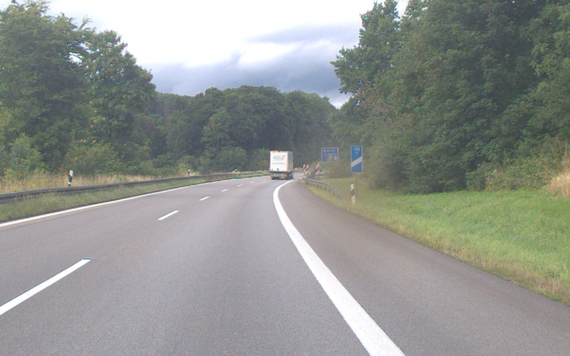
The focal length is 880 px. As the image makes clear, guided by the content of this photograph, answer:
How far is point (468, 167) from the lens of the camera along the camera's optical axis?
126 feet

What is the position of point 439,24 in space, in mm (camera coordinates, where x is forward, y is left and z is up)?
(37283, -6528, 6174)

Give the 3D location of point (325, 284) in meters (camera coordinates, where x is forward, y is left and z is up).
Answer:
(12.02, -0.55, -1.39)

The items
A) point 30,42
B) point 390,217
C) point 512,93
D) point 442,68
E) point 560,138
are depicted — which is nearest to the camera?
point 390,217

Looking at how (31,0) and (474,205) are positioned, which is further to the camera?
(31,0)

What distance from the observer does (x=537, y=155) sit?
1372 inches

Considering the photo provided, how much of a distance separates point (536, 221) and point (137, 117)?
57.8 m

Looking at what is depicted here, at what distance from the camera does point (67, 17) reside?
47544mm

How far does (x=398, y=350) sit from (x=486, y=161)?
100 feet

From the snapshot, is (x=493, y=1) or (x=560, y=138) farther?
(x=493, y=1)

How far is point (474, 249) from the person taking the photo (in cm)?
1642

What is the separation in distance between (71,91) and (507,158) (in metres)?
23.2

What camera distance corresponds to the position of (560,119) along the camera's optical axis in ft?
105

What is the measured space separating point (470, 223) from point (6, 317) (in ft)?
44.1

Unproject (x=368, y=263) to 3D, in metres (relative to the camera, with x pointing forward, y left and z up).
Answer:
(14.94, -1.41, -1.38)

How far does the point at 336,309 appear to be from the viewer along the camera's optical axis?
390 inches

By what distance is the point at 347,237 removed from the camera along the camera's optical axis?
2060 centimetres

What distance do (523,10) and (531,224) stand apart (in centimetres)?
2264

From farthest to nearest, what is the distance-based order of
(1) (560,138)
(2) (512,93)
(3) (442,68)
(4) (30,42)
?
(4) (30,42) > (3) (442,68) > (2) (512,93) > (1) (560,138)

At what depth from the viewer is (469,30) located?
37.4 metres

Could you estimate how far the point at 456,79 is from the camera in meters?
38.6

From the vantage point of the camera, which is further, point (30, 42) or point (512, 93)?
point (30, 42)

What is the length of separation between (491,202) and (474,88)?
13.8 m
